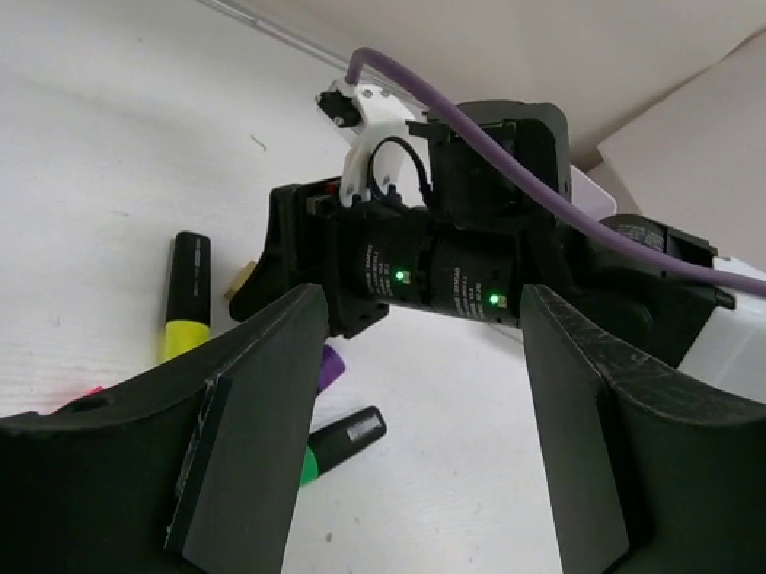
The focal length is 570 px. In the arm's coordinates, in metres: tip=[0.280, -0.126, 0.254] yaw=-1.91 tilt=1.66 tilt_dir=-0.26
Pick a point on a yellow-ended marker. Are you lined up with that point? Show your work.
Yellow-ended marker: at (188, 278)
Going straight down, the gripper lands at: (105, 538)
Gap right in the image ≈ -0.014 m (measured in the arm's xy plane; from this camera angle, the point appears right of the landing spot)
Gap up in the image ≈ 0.151 m
Image right, in the arm's axes = (cos(yaw), sin(yaw)) = (cos(-1.91), sin(-1.91)) = (-0.333, -0.943)
Image up, in the arm's axes = (-sin(yaw), cos(yaw)) = (0.943, -0.333)
Move = gap right × image right + gap up × image up = -0.014 × (-0.333, -0.943) + 0.151 × (0.943, -0.333) = (0.147, -0.037) m
Goal = tip + move = (0.280, -0.126) + (0.147, -0.037) = (0.427, -0.163) m
Distance to move = √(0.147² + (-0.037)²) = 0.152 m
Lined up (within 0.02 m)? 0.152 ≥ 0.02, so no
